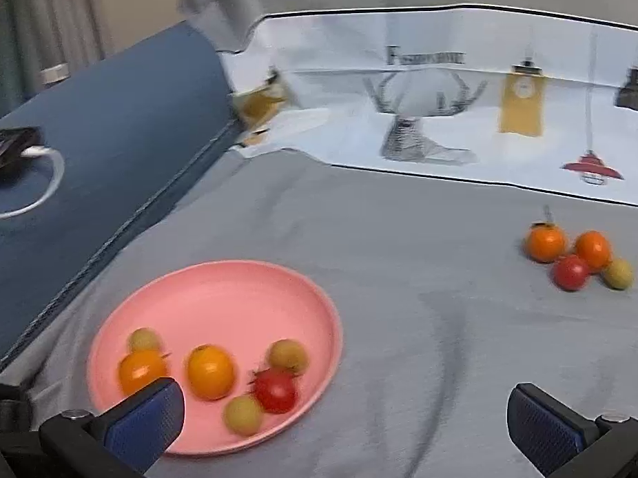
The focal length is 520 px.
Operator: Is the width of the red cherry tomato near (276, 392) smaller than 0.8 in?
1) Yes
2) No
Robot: 2) No
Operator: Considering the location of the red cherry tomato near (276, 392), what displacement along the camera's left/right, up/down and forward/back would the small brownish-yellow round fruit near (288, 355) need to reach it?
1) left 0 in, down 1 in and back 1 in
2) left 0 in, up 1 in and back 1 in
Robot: 1) left 0 in, down 1 in and back 1 in
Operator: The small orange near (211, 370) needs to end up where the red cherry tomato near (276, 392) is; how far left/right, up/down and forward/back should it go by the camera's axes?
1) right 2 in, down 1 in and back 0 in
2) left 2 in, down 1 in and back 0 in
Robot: 1) right 2 in, down 1 in and back 0 in
